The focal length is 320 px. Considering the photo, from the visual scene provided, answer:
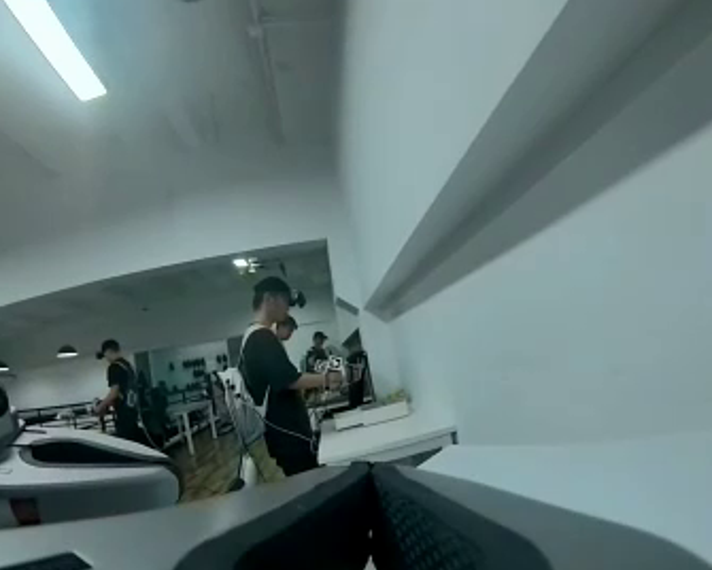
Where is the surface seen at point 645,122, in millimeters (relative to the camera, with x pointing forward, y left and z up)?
(330, -401, 235)

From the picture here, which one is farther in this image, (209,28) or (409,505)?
(209,28)

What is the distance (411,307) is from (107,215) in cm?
260.4

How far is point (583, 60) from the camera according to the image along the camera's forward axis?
337mm

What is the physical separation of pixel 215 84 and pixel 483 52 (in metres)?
2.222

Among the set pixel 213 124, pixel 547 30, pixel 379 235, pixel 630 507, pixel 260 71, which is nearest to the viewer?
pixel 630 507

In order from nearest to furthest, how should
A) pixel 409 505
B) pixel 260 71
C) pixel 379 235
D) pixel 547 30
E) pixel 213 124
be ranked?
pixel 409 505, pixel 547 30, pixel 379 235, pixel 260 71, pixel 213 124

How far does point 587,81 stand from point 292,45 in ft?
6.625

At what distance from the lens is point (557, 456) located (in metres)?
0.324

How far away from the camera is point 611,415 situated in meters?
0.465

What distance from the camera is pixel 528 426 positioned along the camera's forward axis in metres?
0.748

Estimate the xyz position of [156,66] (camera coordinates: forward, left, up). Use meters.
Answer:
(1.711, 1.311, 1.434)

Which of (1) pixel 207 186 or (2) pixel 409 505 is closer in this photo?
(2) pixel 409 505

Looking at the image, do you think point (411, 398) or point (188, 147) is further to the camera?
point (188, 147)

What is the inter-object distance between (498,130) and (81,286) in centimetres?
313.0

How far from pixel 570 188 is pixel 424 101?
402 mm

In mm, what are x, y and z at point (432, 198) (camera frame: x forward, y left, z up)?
(766, -187, 213)

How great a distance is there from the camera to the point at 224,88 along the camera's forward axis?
204.5cm

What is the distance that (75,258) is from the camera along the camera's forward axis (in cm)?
228.1

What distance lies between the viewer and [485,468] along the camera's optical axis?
34.9 cm

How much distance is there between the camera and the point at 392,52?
0.850 meters

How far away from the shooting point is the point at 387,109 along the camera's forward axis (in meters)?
0.992

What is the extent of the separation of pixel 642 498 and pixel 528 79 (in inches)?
20.20
